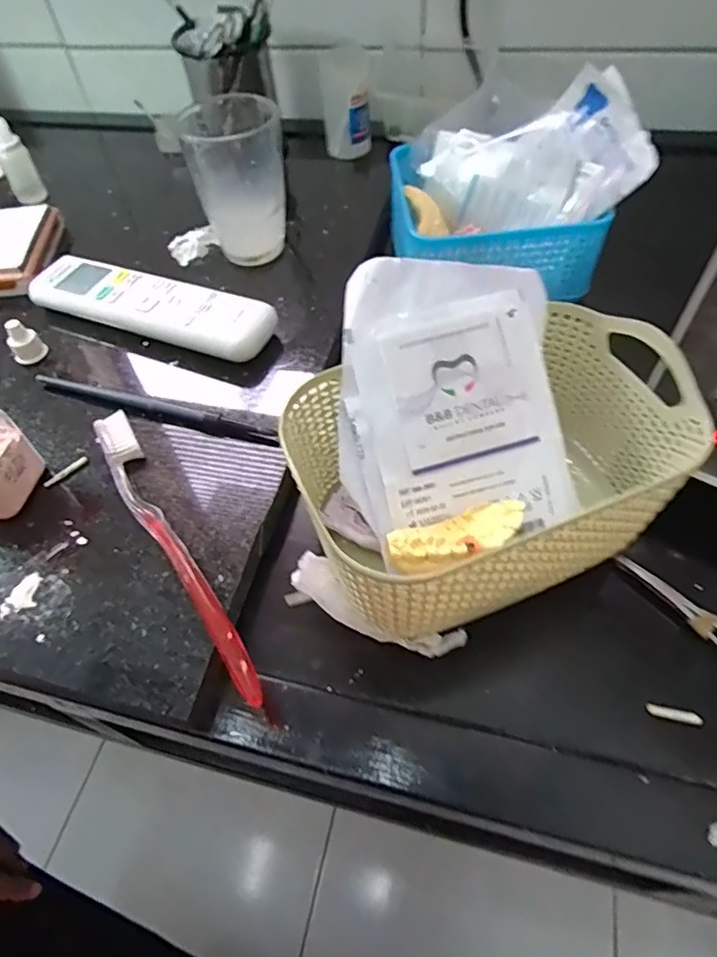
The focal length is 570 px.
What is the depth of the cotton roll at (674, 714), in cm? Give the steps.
Edge pixels: (645, 709), (703, 721)
Physical size across the line of sight ≈ 2.6 cm
Apparent size = √((703 − 645)² + (721 − 709)²) = 59 px
Distance = focal length × physical size / apparent size = 570 × 2.6 / 59 = 25.1 cm
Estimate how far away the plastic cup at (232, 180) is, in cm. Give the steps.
Edge pixels: (230, 93), (243, 266)
Physical size across the line of sight ≈ 12.3 cm
Apparent size = √((243 − 230)² + (266 − 93)²) = 173 px
Distance = focal length × physical size / apparent size = 570 × 12.3 / 173 = 40.5 cm
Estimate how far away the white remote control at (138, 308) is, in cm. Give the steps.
Edge pixels: (39, 273), (271, 338)
Physical size across the line of sight ≈ 16.2 cm
Apparent size = √((271 − 39)² + (338 − 273)²) = 241 px
Distance = focal length × physical size / apparent size = 570 × 16.2 / 241 = 38.3 cm
